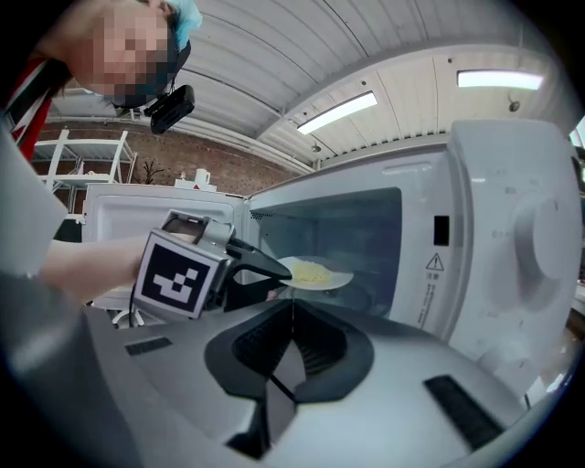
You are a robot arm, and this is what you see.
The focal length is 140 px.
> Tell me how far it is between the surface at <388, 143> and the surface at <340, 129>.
~1.05 meters
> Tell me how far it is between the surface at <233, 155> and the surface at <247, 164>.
~0.31 meters
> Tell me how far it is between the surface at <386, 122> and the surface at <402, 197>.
~2.76 meters
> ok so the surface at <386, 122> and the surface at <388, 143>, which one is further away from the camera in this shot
The surface at <388, 143>
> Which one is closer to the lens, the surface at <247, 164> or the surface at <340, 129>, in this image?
The surface at <340, 129>
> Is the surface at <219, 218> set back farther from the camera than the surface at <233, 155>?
No
